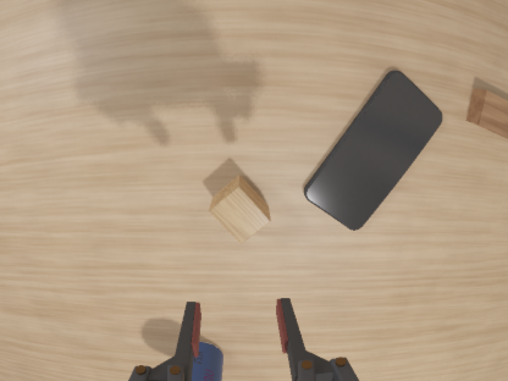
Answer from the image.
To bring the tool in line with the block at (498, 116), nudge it right.
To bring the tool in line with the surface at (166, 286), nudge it left.
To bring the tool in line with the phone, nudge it right.
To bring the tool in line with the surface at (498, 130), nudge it right.
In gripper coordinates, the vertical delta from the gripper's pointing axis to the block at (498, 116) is 107 mm up.
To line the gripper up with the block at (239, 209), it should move 4 mm to the right and 8 mm up.
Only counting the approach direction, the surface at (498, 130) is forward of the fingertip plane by 110 mm.
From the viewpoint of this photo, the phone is 256 mm away.
